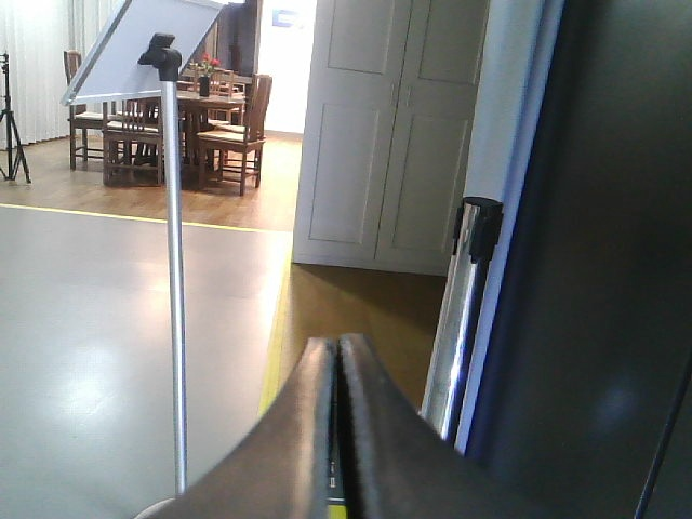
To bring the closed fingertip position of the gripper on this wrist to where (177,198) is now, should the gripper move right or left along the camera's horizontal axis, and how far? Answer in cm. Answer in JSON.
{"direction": "left", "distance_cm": 32.2}

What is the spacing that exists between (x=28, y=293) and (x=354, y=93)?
1.935 meters

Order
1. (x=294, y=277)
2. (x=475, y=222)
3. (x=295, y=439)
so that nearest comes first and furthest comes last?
(x=295, y=439) → (x=475, y=222) → (x=294, y=277)

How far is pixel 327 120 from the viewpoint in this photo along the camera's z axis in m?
3.098

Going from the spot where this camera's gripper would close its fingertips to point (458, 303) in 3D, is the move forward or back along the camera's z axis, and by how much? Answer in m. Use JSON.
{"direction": "forward", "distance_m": 0.967}

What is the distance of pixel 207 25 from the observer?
3.425 ft

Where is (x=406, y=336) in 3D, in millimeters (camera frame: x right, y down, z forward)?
(341, 465, 2494)

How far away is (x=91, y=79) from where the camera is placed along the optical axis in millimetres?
815

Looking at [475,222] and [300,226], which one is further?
[300,226]

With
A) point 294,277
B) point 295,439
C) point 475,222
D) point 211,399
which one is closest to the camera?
point 295,439

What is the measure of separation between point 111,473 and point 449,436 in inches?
36.94

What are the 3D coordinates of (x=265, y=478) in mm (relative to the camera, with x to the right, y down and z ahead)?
(-8, 30, 66)

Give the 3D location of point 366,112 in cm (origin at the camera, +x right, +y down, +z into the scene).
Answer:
(19.1, -72.3, 309.7)

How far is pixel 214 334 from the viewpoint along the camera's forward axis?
2220mm

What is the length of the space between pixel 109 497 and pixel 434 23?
8.684 ft

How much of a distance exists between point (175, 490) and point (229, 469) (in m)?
1.385

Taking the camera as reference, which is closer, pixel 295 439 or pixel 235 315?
pixel 295 439

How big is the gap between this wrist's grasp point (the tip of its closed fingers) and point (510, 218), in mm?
976

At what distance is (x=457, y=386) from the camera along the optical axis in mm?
1035

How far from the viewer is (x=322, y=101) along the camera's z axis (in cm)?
306.2

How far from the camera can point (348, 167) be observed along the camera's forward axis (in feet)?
10.490

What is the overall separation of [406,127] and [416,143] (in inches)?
4.67

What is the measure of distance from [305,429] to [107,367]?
2038mm

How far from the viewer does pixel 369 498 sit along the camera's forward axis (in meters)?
0.061

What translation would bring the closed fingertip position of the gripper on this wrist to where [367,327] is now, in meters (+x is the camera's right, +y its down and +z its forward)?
(0.161, 0.394, 2.398)

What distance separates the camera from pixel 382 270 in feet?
10.699

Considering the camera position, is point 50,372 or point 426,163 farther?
point 426,163
